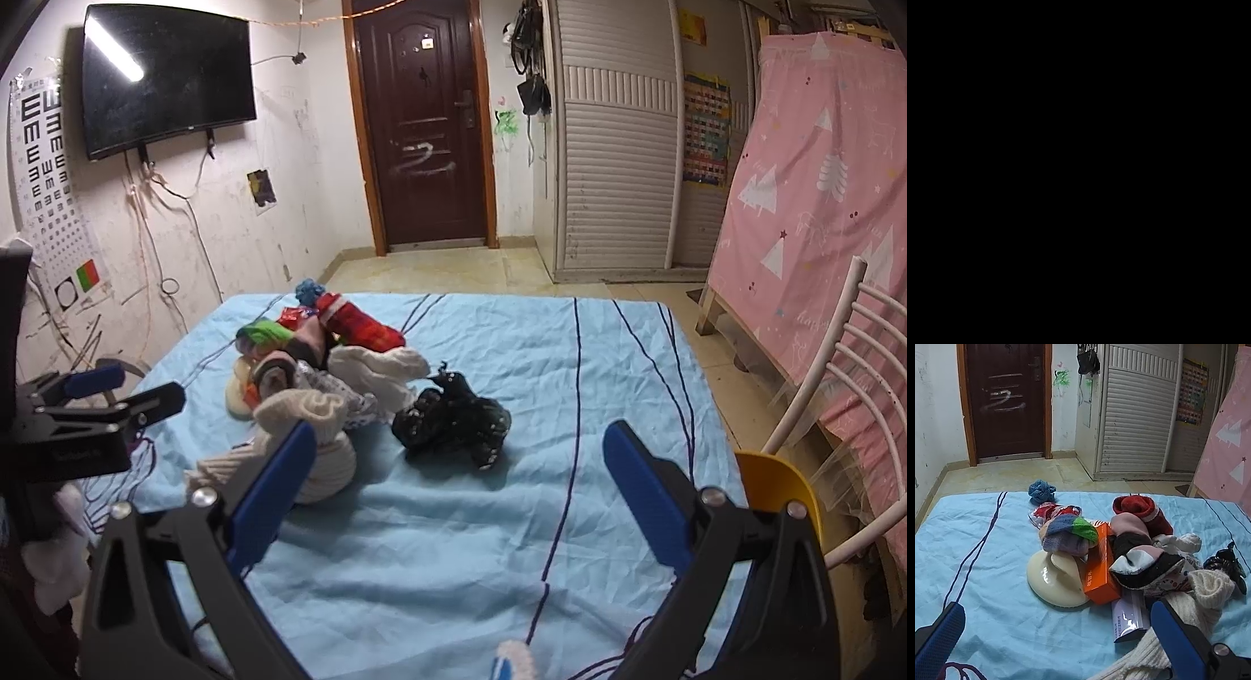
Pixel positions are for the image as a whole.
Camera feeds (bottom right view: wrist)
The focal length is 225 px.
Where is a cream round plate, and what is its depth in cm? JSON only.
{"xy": [1051, 581], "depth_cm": 20.9}
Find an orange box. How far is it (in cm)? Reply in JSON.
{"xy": [1100, 569], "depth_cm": 19.8}
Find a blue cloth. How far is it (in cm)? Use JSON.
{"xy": [989, 613], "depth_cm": 19.4}
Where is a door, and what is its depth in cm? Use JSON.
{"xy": [1007, 380], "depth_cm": 177.9}
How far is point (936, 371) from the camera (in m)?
1.48
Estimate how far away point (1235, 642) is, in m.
0.16
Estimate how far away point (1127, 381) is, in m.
1.40
